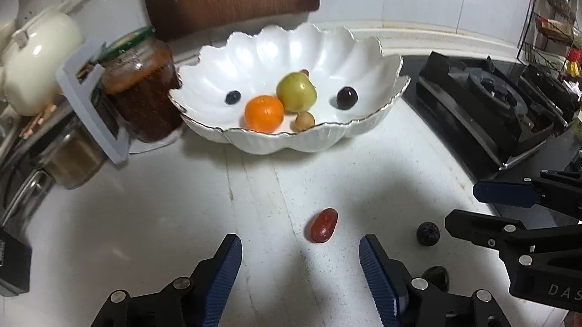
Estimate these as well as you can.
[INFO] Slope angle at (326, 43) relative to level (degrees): 56 deg
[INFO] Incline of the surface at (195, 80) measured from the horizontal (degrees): 57 deg
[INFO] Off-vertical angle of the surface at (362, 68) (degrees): 42 deg
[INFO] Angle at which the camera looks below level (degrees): 50 deg
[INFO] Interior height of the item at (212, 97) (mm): 62 mm
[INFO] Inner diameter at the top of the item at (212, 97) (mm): 270 mm
